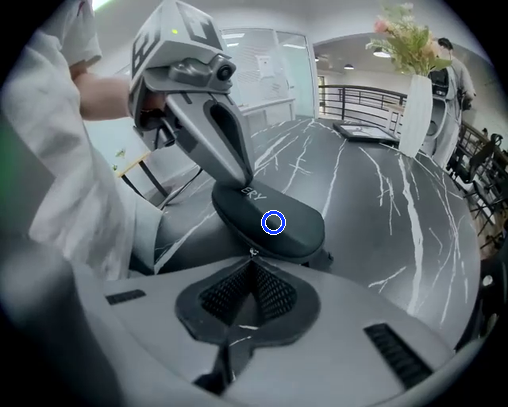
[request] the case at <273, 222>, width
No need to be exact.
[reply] approximately 0.06 m
